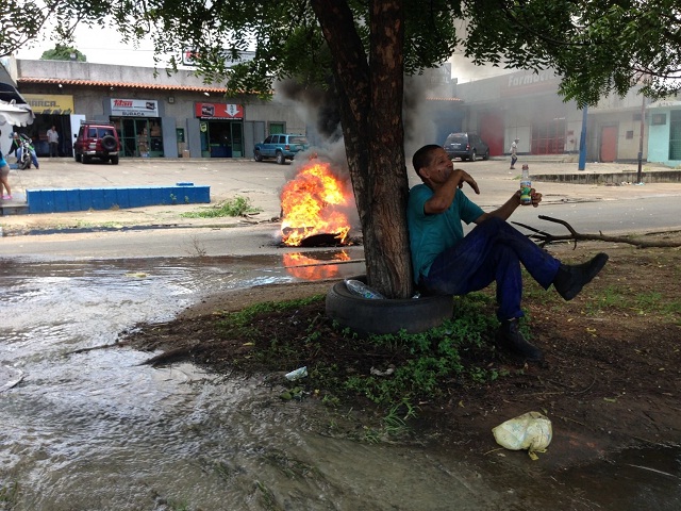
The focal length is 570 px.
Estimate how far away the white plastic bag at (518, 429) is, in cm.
284.0
